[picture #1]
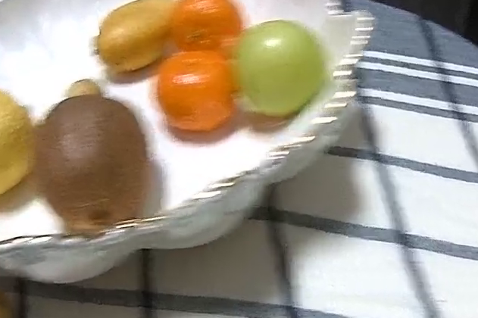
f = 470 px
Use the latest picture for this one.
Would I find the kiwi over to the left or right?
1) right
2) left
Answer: 2
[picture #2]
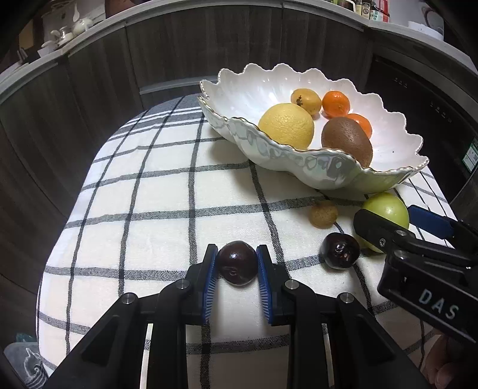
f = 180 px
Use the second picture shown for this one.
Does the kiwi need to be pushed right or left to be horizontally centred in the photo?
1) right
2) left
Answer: 2
